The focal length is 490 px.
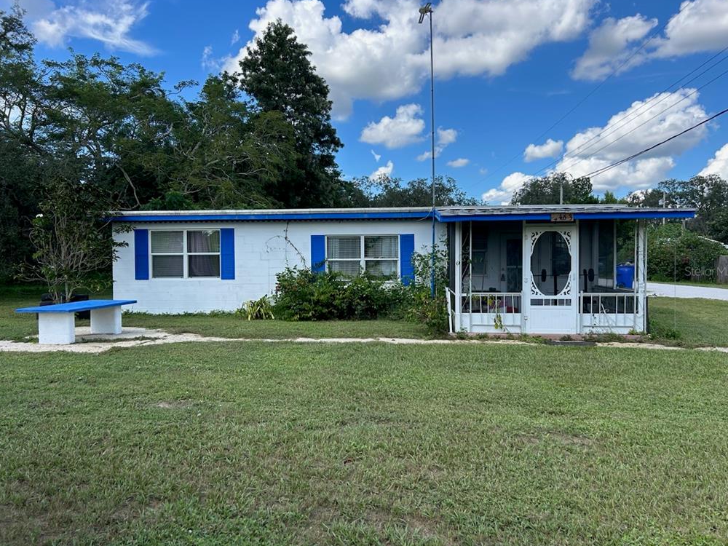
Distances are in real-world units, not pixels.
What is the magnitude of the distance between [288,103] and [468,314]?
22694 mm

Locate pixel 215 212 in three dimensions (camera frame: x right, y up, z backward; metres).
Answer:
(-3.49, 1.42, -11.55)

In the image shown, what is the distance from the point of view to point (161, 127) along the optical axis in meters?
22.7

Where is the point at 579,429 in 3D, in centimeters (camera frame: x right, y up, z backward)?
(174, -126, -394)

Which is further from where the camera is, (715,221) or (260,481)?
(715,221)

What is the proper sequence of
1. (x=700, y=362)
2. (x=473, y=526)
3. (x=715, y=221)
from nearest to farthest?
(x=473, y=526)
(x=700, y=362)
(x=715, y=221)

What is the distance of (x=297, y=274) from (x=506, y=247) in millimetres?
4816

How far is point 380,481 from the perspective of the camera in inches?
121

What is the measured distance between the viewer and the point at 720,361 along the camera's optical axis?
640cm

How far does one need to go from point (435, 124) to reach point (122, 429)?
9989mm

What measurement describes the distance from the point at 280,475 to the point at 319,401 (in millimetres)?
1522

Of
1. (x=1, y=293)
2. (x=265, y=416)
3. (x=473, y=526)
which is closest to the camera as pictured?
(x=473, y=526)

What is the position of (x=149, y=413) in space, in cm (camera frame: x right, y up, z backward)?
(-187, -122, -429)

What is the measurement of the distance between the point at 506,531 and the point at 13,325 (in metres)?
10.9

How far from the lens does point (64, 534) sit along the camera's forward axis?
2.51 metres

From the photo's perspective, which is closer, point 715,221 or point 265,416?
point 265,416

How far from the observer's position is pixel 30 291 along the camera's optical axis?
1959 centimetres

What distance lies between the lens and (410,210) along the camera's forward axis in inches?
442

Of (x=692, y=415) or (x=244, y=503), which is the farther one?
(x=692, y=415)

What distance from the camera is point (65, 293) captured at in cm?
1117

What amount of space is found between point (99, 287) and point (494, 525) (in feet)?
35.1

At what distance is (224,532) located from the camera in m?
2.53

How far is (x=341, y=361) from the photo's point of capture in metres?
6.42
